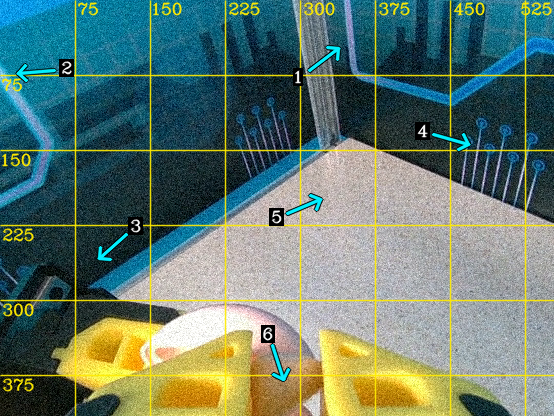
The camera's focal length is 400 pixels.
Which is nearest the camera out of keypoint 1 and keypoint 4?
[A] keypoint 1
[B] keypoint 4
B
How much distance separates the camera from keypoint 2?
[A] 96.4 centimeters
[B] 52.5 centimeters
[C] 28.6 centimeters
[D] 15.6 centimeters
B
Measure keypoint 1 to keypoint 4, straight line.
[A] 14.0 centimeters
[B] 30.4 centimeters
B
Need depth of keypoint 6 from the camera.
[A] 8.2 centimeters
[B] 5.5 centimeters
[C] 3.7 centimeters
A
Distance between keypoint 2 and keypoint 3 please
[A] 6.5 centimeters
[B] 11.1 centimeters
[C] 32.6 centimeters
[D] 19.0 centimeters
C
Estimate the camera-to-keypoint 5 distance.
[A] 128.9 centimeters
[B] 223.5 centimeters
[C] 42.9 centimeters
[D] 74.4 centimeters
D
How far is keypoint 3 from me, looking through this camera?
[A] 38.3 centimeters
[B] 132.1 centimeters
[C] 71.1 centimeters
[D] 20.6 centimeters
C
